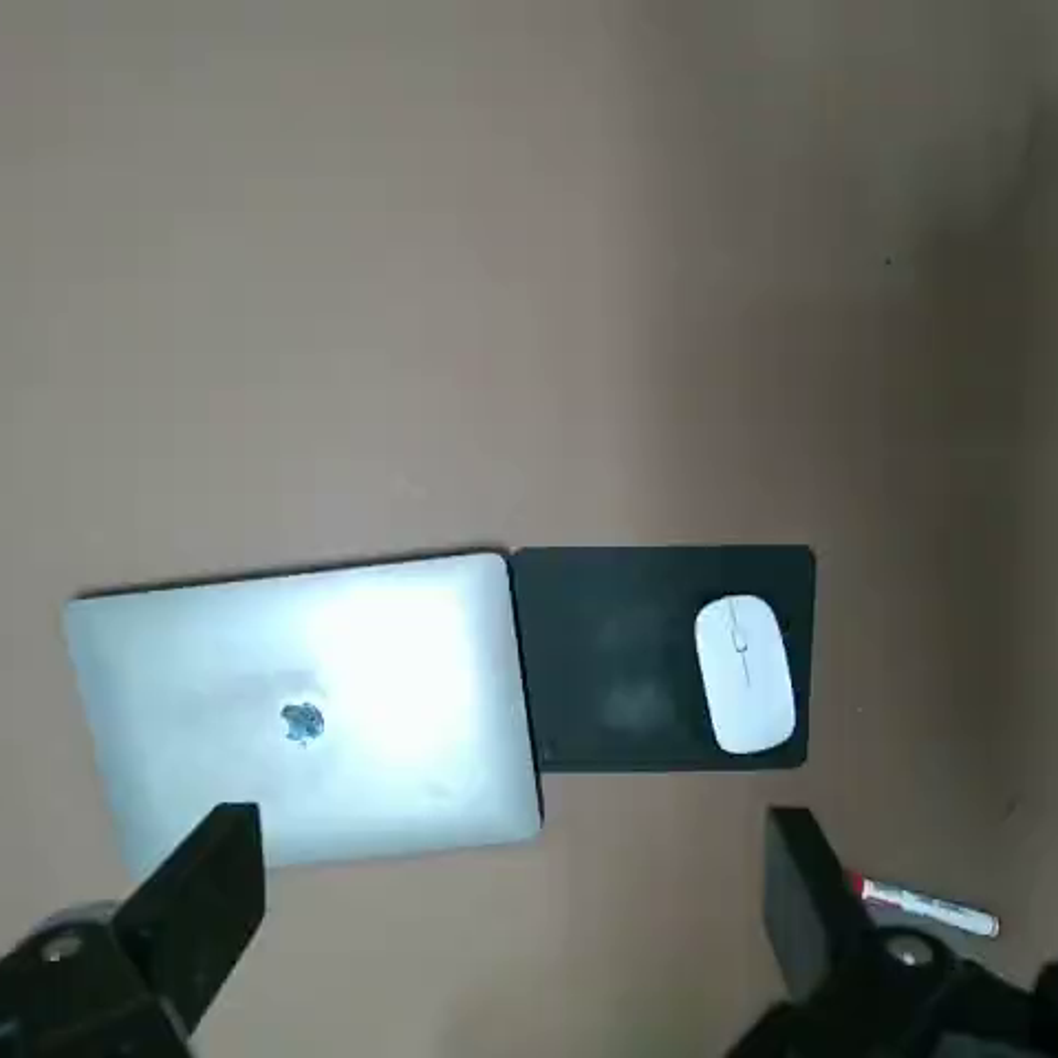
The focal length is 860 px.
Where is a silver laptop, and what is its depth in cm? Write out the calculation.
Position in the image: (349, 699)
Edges: (95, 742), (523, 694)
Apparent size = sqrt((523 - 95)^2 + (742 - 694)^2) = 431 px
Actual size: about 30.2 cm
Distance = focal length * actual size / apparent size = 860 * 30.2 / 431 = 60.3 cm
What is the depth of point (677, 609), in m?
0.589
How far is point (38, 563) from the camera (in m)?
0.581
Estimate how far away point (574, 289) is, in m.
0.552
